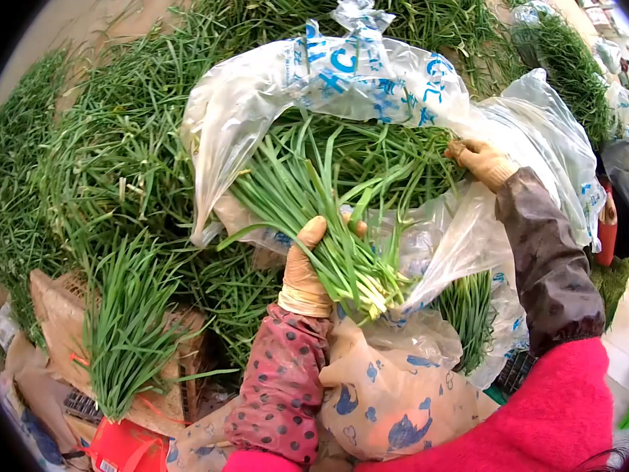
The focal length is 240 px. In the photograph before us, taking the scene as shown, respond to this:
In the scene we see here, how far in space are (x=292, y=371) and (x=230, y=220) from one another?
0.21 meters

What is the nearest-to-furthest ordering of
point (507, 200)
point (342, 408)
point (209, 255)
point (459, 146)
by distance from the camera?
point (342, 408) → point (507, 200) → point (459, 146) → point (209, 255)

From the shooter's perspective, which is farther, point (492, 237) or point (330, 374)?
point (492, 237)

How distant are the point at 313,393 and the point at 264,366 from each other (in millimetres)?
69

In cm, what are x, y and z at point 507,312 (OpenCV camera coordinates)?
(54.4, 21.9, 49.5)

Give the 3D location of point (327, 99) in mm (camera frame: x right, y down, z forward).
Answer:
(18, -224, 351)

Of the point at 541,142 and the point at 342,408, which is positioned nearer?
the point at 342,408

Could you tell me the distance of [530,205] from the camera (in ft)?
0.69

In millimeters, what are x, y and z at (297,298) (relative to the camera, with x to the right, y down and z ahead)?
(-21, 75, 283)

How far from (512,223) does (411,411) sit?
0.849 ft

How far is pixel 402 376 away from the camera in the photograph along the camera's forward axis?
0.19 meters

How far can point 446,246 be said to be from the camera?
30.3 centimetres

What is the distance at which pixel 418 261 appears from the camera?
0.34 metres

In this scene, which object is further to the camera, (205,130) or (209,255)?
(209,255)

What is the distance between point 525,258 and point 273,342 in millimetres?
337

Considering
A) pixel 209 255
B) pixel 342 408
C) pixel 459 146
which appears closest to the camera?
pixel 342 408

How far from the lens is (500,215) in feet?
0.87

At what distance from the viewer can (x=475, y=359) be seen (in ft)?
1.56

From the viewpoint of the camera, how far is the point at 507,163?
24.9cm

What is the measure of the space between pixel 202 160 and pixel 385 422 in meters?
0.37

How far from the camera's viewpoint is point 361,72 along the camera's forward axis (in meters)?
0.32

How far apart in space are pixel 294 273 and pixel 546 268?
318 millimetres

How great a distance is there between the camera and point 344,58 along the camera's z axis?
0.31 meters
